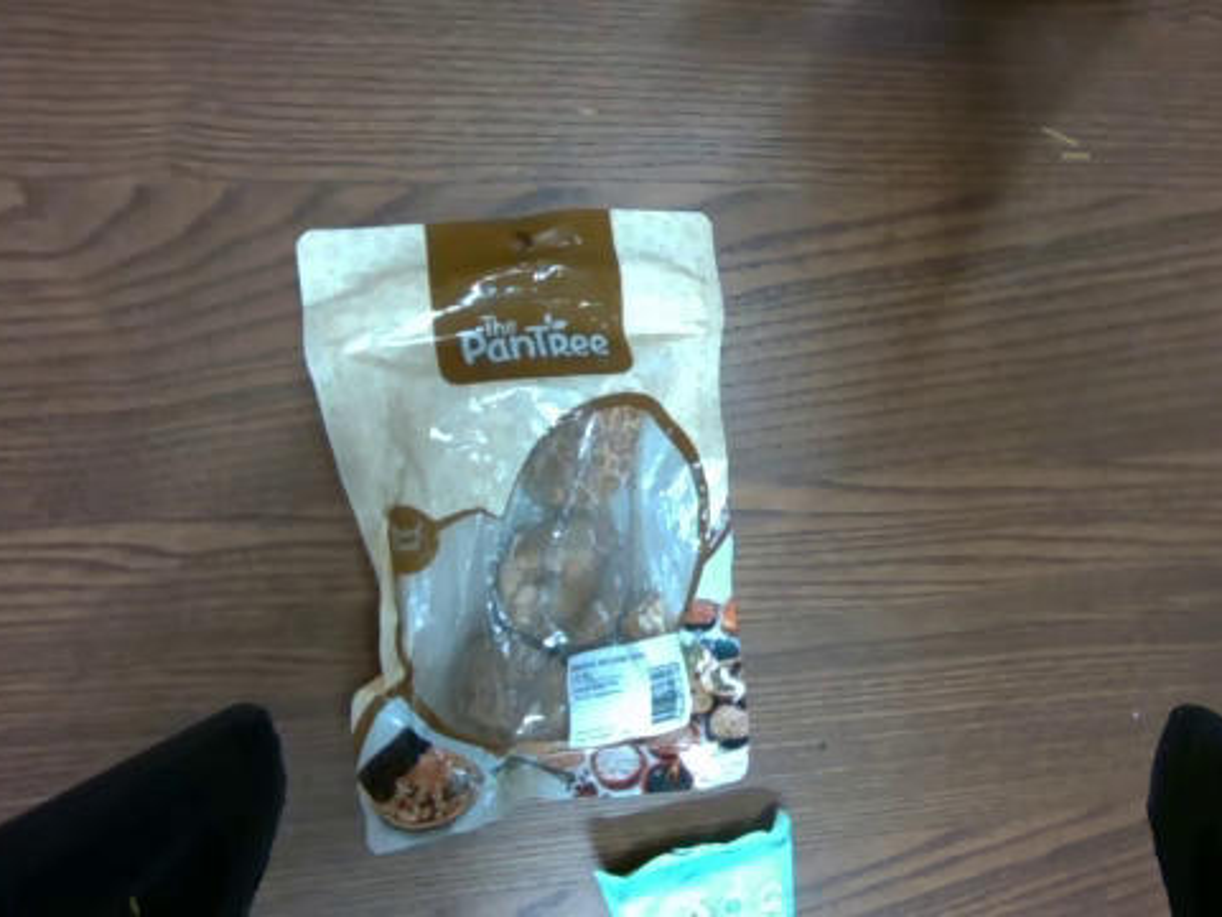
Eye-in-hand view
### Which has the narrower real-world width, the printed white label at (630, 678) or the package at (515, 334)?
the printed white label

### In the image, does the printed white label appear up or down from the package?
down

